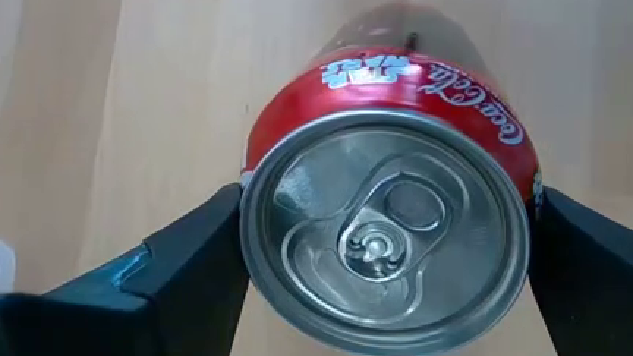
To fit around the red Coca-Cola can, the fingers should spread 6.2 centimetres.
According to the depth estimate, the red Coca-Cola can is 9.1 centimetres from the camera.
